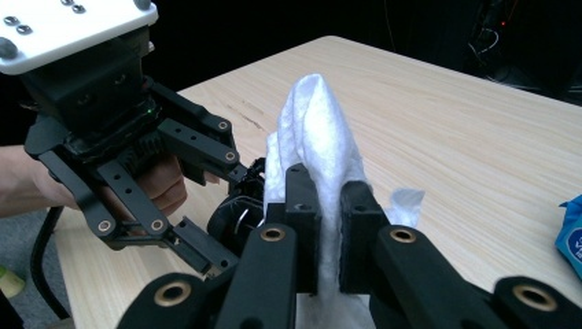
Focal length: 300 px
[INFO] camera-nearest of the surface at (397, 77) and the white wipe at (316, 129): the white wipe at (316, 129)
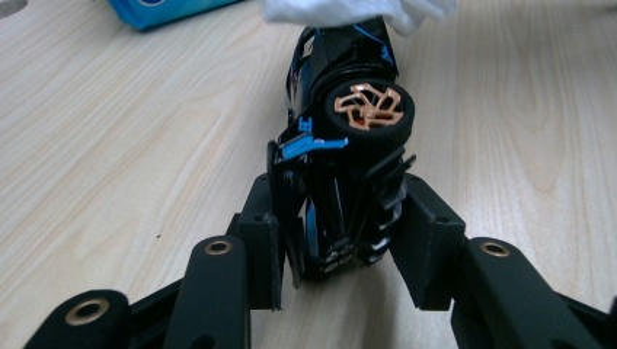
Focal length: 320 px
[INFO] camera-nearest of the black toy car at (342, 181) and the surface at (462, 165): the black toy car at (342, 181)
